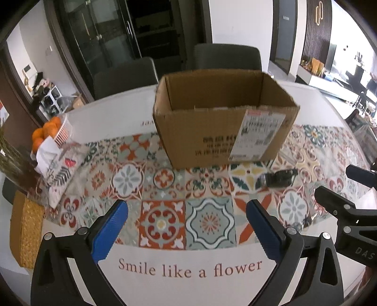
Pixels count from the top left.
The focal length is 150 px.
Input: Between pixel (x=148, y=65) and the round table near (x=113, y=113), what's the distance? (Unit: meters)
Output: 0.275 metres
Input: Depth check: is the round table near (x=113, y=113) in front of the open cardboard box near (x=224, y=131) from the camera's point of view? True or false?
Output: False
Input: How much distance separates the camera from pixel (x=152, y=163)? (Unit: meters)
Output: 0.340 metres
Input: Tell me how far it is between pixel (x=152, y=163) and the open cardboard box near (x=224, y=131). (Unit: meters)
Output: 0.193 metres
Input: What distance separates pixel (x=240, y=141) from the camera? (Unit: meters)
Output: 0.237 metres
Input: is pixel (x=286, y=99) closer than 0.41 metres to the camera
True or false?
Output: True
Input: How far is pixel (x=240, y=141) away from pixel (x=191, y=74)? (Unit: meters)
Output: 0.176 metres
